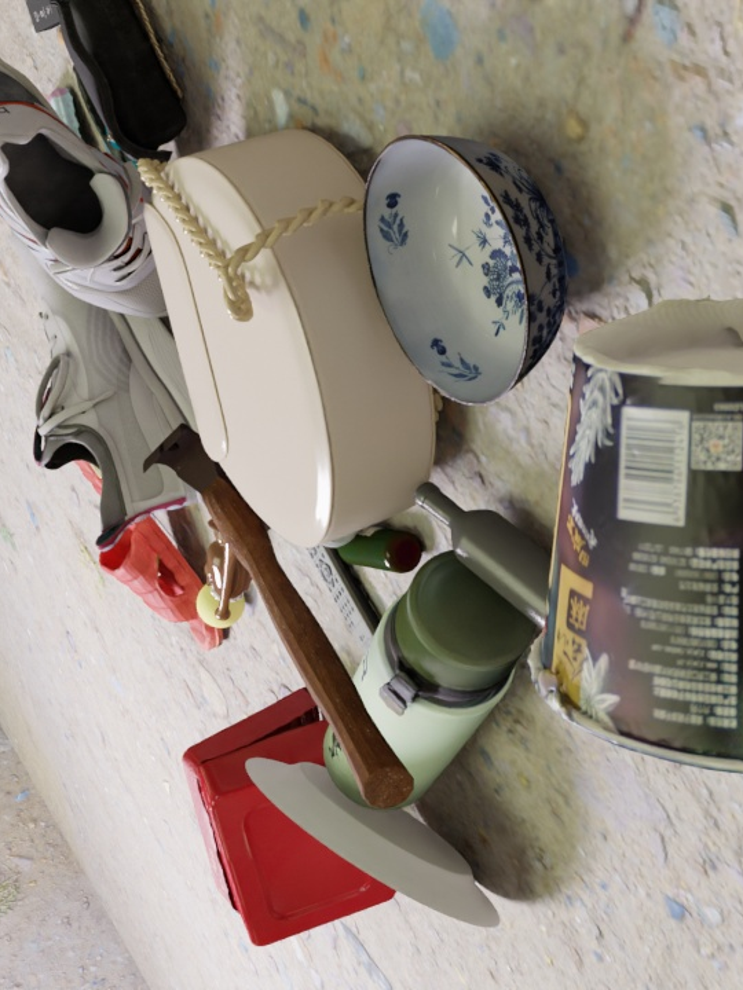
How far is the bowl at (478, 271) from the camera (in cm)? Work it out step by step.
Edge pixels: (464, 139), (466, 405)
Physical span across the view ≈ 11.0 cm
Apparent span = √((466 - 464)² + (405 - 139)²) = 266 px
Focal length ≈ 1260 px
Depth = focal length · physical span / apparent span = 1260 · 11.0 / 266 = 52.1 cm
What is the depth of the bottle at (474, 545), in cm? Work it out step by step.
Edge pixels: (416, 490), (548, 600)
Physical span across the view ≈ 8.3 cm
Apparent span = √((548 - 416)² + (600 - 490)²) = 172 px
Depth = focal length · physical span / apparent span = 1260 · 8.3 / 172 = 60.8 cm
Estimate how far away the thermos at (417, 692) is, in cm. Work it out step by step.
Edge pixels: (494, 589), (344, 794)
Physical span across the view ≈ 14.3 cm
Apparent span = √((494 - 344)² + (794 - 589)²) = 254 px
Depth = focal length · physical span / apparent span = 1260 · 14.3 / 254 = 70.9 cm
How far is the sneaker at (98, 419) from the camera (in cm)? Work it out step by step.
Edge pixels: (26, 254), (106, 547)
Physical span across the view ≈ 21.7 cm
Apparent span = √((106 - 26)² + (547 - 254)²) = 304 px
Depth = focal length · physical span / apparent span = 1260 · 21.7 / 304 = 89.9 cm
